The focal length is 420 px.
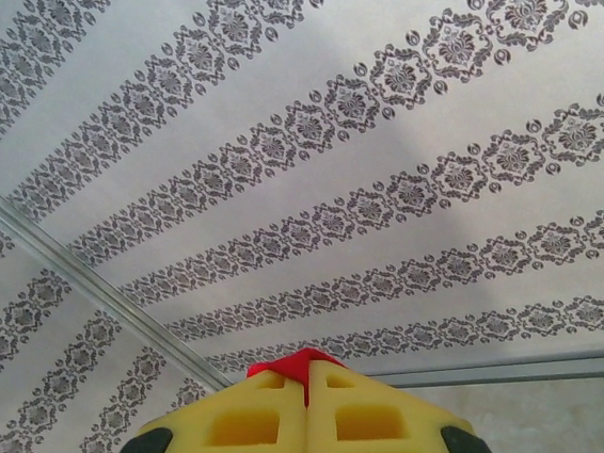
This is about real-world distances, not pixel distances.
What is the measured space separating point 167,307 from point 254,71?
0.592 m

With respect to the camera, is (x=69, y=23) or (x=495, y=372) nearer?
(x=69, y=23)

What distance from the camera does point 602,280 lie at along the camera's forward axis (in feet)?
1.664

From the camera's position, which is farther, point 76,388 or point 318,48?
point 76,388

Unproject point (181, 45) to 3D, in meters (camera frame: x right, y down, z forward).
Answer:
(-0.134, -0.203, 0.464)

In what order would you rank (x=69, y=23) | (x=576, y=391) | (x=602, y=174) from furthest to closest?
(x=576, y=391), (x=69, y=23), (x=602, y=174)

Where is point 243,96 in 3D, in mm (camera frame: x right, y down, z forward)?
(-68, -151, 486)

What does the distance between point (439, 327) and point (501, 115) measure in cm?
36.8

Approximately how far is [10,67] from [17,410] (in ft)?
1.884

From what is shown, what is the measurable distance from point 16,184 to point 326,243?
1.857 feet

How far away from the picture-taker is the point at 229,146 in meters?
0.543

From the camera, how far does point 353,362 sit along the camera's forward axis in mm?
806

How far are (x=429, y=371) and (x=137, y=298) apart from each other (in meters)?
0.608

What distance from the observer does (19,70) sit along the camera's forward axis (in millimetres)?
559

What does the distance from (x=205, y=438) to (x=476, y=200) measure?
1.575 ft

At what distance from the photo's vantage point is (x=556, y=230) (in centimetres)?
48.0

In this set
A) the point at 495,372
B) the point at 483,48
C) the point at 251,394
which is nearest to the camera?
the point at 251,394

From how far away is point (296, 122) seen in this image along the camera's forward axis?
48.9 centimetres

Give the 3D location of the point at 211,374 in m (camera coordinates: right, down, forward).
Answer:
(-0.220, 0.361, 1.021)

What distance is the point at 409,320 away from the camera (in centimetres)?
67.3

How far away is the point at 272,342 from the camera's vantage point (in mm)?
855

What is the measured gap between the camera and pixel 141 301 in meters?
0.898

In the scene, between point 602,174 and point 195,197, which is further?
point 195,197
